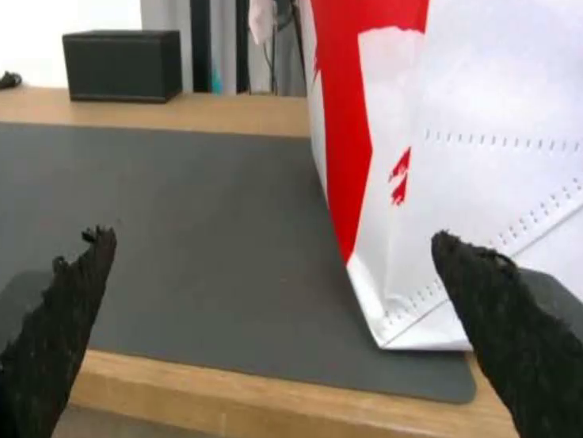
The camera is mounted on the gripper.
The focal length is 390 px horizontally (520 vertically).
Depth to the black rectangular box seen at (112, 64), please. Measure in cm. ~73.9cm
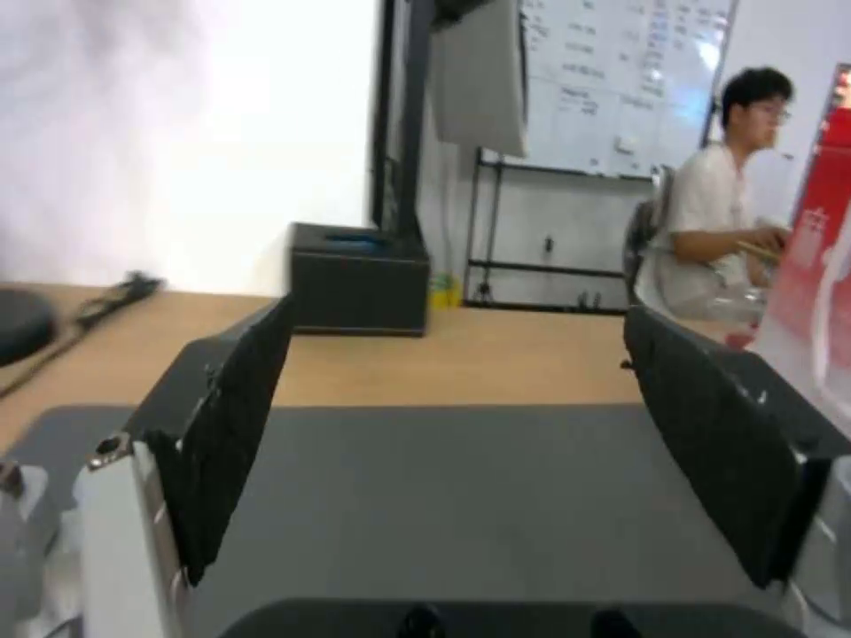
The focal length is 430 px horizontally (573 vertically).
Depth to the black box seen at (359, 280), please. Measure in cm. ~60.4cm
